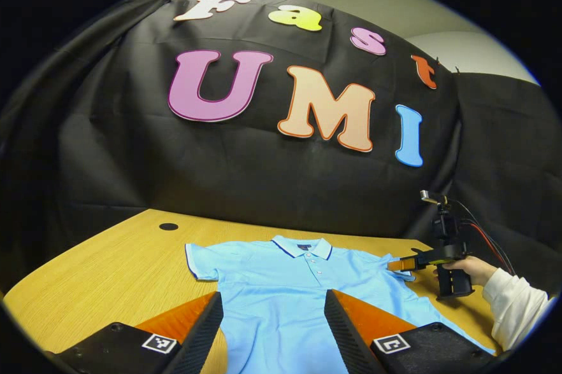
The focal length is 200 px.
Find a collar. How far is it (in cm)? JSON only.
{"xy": [320, 249], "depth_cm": 49.0}
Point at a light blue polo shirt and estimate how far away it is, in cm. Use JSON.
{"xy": [266, 296], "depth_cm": 28.7}
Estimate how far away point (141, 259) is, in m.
0.310
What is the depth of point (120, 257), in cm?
29.0
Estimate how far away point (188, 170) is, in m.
0.569
